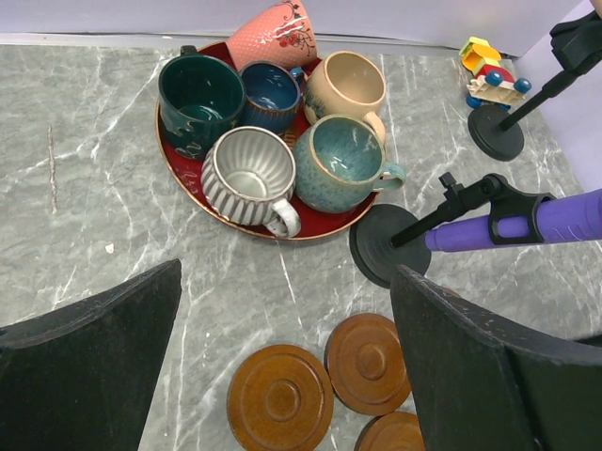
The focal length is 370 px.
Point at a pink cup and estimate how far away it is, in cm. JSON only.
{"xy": [278, 37], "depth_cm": 44.8}
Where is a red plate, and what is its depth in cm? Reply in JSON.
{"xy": [318, 225], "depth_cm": 45.4}
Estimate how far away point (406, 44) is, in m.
0.68
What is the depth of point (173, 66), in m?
0.38
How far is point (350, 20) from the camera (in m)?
0.61
